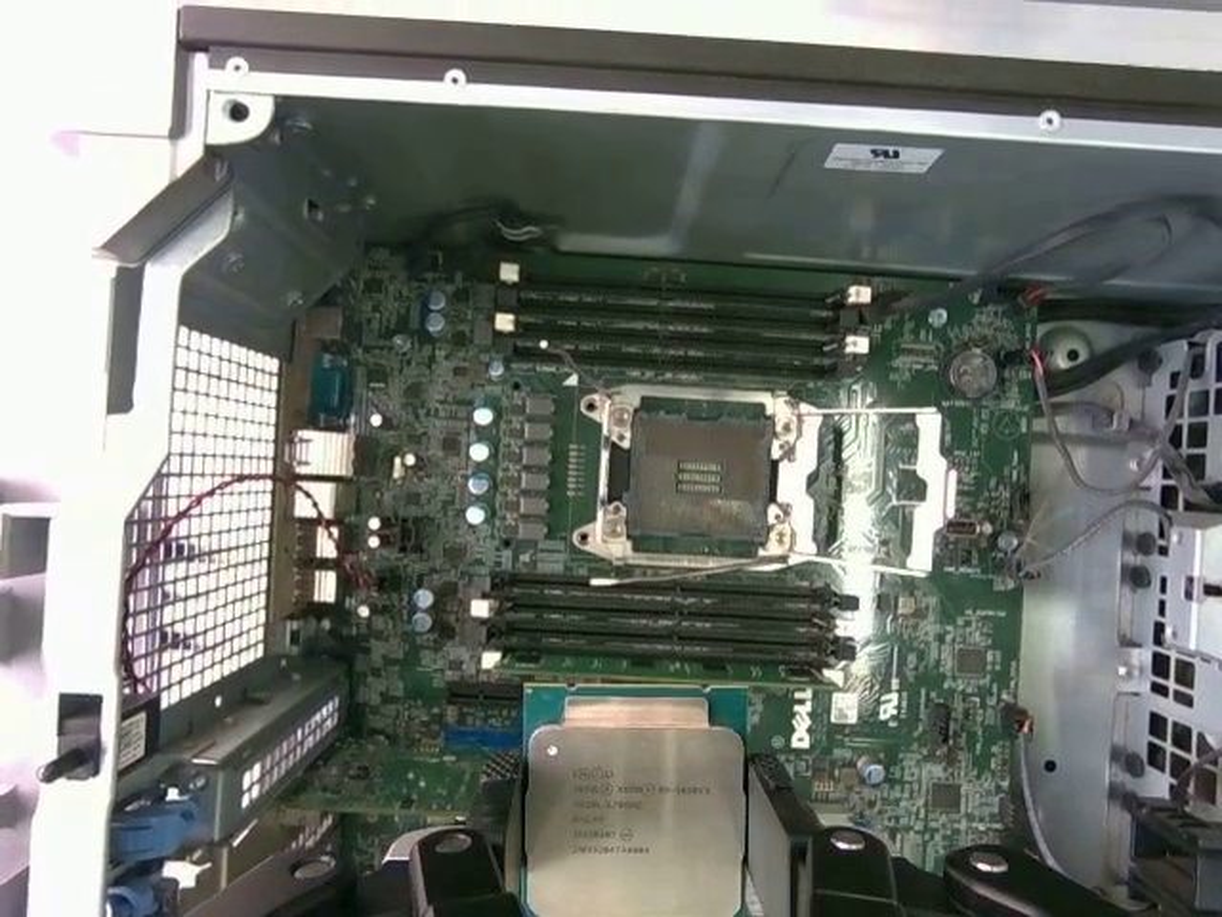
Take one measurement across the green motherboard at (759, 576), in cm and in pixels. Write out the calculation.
Actual size ≈ 28.4 cm
Endpoints: (358, 552), (1021, 593)
Size in pixels = √((1021 − 358)² + (593 − 552)²) = 664 px
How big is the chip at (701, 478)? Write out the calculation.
Actual size ≈ 5.9 cm
Endpoints: (630, 474), (769, 482)
Size in pixels = √((769 − 630)² + (482 − 474)²) = 139 px
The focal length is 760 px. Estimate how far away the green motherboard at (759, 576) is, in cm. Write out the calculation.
Depth = focal length × actual size / size in pixels = 760 × 28.4 / 664 = 32.5 cm
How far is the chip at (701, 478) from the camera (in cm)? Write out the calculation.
Depth = focal length × actual size / size in pixels = 760 × 5.9 / 139 = 32.3 cm
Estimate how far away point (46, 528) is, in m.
0.309
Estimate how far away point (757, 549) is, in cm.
31.9
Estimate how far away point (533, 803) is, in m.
0.142
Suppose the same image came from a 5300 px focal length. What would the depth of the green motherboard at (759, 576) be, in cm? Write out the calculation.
Depth = focal length × actual size / size in pixels = 5300 × 28.4 / 664 = 226.7 cm
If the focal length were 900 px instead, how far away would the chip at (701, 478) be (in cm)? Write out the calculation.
Depth = focal length × actual size / size in pixels = 900 × 5.9 / 139 = 38.2 cm
